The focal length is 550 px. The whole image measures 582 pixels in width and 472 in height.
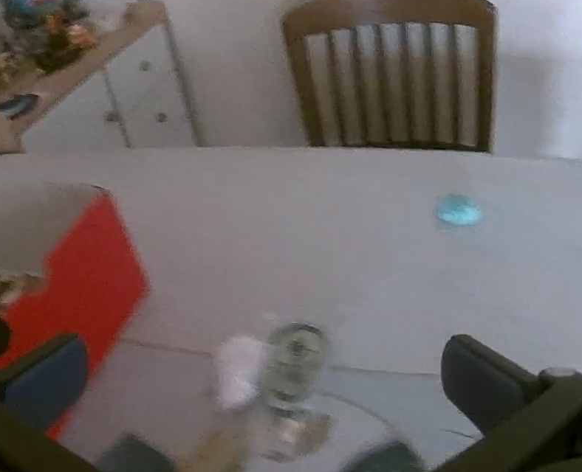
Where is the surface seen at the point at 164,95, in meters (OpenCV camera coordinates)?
(-0.301, -0.334, 1.255)

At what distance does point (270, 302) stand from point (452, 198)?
0.614ft

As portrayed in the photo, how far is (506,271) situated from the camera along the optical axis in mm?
426

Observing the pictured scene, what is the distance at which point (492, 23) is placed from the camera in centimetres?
96.8

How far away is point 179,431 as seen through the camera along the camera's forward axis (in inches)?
14.19

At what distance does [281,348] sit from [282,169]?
10.45 inches

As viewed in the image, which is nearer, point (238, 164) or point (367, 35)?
point (238, 164)

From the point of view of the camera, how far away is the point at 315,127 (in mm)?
1222

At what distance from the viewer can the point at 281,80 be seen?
1.29 m

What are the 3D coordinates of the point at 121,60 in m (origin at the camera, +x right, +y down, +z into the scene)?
(-0.353, -0.366, 1.069)

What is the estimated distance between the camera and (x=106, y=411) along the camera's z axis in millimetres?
381

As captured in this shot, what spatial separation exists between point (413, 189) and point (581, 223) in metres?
0.17

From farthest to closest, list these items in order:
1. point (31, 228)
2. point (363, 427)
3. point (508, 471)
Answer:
point (31, 228) → point (363, 427) → point (508, 471)

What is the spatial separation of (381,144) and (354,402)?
957mm

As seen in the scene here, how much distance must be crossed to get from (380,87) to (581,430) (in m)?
1.16

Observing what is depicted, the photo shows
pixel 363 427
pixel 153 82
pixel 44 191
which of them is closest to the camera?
pixel 363 427

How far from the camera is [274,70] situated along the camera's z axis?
1278mm

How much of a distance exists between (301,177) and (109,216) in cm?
22.8

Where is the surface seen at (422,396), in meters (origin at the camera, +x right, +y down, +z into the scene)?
(0.089, 0.108, 0.352)

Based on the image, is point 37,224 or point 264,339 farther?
point 37,224

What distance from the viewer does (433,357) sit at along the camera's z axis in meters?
0.38

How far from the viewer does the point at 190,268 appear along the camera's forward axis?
49.8 cm

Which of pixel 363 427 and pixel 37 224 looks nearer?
pixel 363 427
